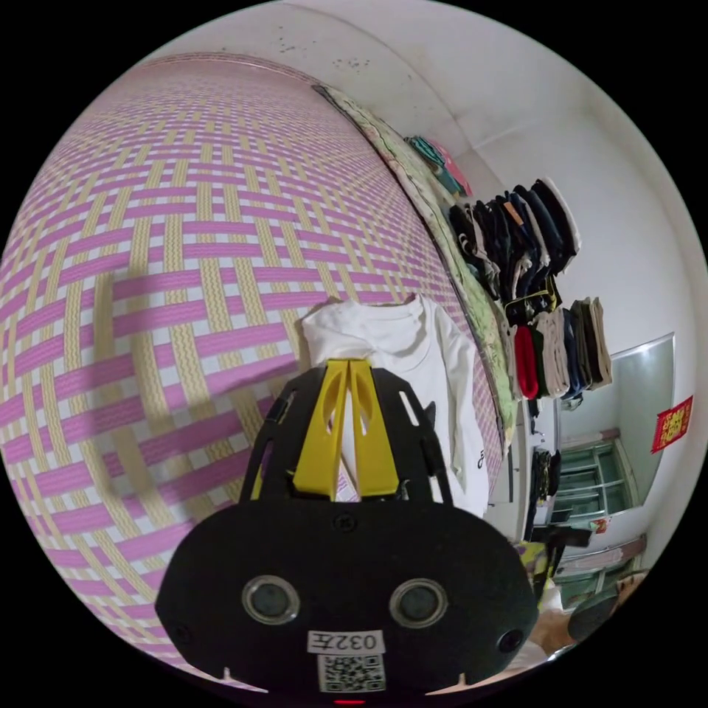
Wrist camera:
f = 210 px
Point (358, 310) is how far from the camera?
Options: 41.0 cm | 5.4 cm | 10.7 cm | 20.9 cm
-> 20.9 cm
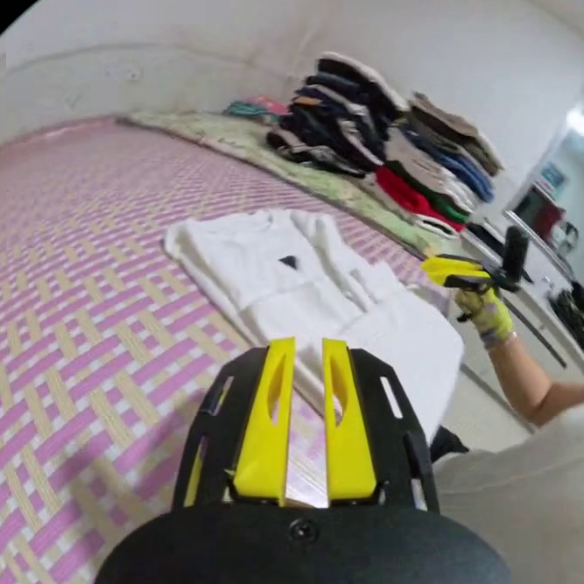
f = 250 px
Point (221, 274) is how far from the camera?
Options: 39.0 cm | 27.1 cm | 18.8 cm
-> 27.1 cm
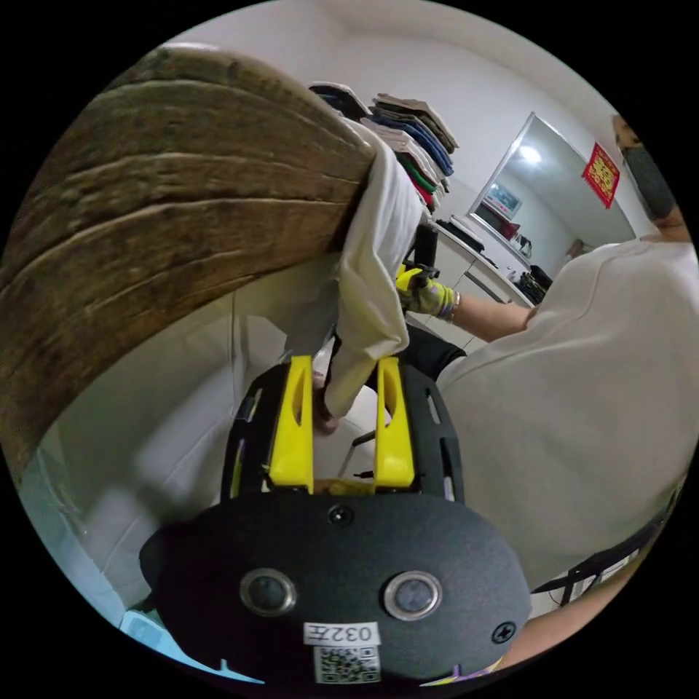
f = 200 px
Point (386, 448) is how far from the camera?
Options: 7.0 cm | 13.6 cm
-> 7.0 cm
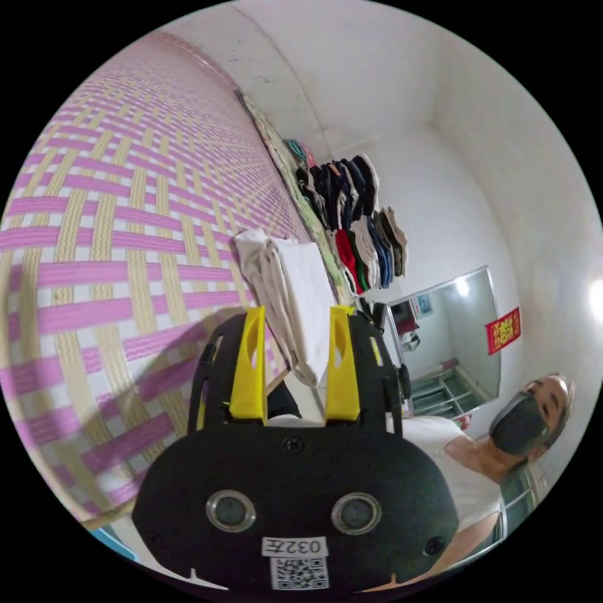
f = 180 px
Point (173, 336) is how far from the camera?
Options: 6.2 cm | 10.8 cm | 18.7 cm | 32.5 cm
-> 10.8 cm
